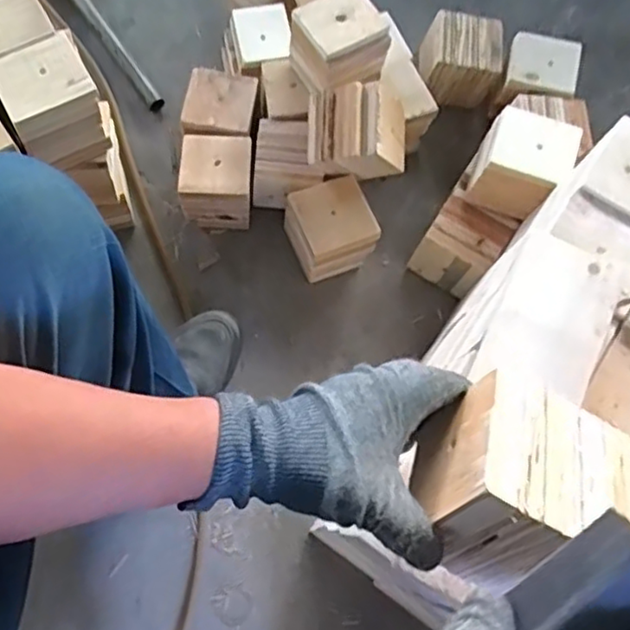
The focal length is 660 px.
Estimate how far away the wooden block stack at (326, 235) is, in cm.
87.8
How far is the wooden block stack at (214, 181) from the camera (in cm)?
90.2
